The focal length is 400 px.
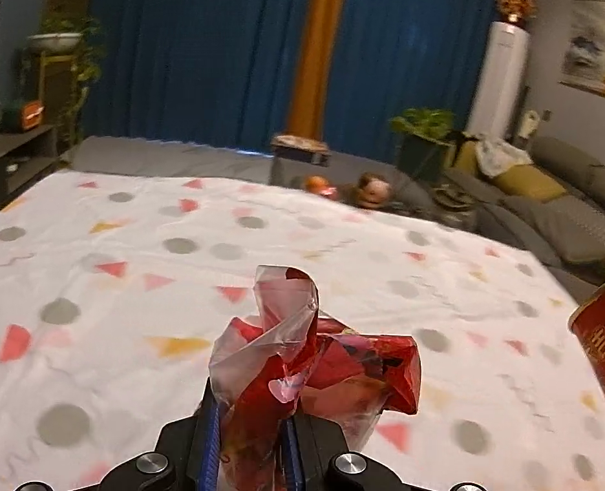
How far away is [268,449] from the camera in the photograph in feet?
0.30

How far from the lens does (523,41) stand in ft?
8.33

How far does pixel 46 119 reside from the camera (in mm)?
1698

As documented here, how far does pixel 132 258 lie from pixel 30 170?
162.9 centimetres

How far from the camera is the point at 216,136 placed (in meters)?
2.99

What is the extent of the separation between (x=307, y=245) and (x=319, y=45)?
2.80 meters

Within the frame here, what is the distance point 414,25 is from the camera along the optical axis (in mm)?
2755

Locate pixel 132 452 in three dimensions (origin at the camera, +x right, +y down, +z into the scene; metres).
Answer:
(-0.083, 0.103, 0.164)

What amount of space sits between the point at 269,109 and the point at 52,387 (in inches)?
118.06

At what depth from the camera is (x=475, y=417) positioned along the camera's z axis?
0.24 m

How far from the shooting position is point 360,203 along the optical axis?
1234 mm

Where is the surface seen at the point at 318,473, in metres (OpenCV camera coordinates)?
(0.004, 0.046, 0.071)

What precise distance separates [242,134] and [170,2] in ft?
4.03

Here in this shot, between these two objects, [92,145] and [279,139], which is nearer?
[279,139]

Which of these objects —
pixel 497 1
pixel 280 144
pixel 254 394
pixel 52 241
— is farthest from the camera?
pixel 497 1

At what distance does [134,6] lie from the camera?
7.961ft

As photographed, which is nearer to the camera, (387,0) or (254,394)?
(254,394)

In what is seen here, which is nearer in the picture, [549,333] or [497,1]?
[549,333]

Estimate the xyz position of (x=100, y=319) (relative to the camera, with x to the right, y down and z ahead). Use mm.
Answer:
(-139, 49, 243)

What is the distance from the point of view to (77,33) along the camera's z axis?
159.4cm

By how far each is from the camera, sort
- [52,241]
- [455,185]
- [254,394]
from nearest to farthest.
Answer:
[254,394] < [52,241] < [455,185]

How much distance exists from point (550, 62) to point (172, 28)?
296.9 cm

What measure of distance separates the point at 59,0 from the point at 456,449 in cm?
298.7
